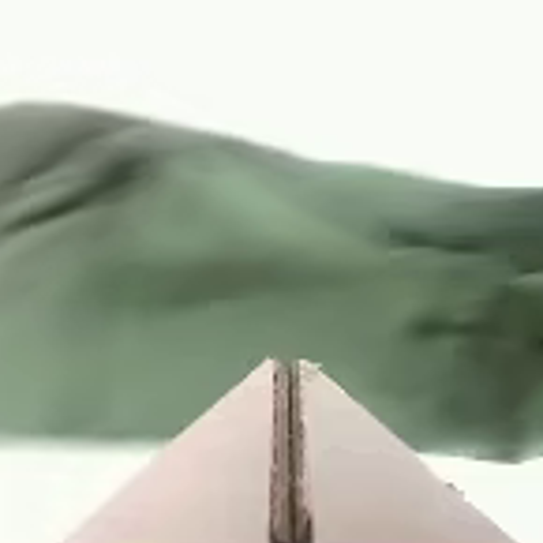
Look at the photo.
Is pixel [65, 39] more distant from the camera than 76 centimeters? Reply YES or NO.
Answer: NO.
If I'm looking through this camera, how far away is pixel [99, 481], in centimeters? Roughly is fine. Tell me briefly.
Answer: Pixel [99, 481] is at a depth of 42 centimeters.
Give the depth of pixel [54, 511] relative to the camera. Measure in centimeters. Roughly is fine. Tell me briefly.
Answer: The distance between the lens and pixel [54, 511] is 41 centimeters.
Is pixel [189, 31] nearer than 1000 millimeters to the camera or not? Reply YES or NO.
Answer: YES.
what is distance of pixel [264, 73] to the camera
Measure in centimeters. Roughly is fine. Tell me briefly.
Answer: The range from the camera to pixel [264, 73] is 46 centimeters.
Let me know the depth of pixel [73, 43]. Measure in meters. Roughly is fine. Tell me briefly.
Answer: Pixel [73, 43] is at a depth of 0.40 meters.
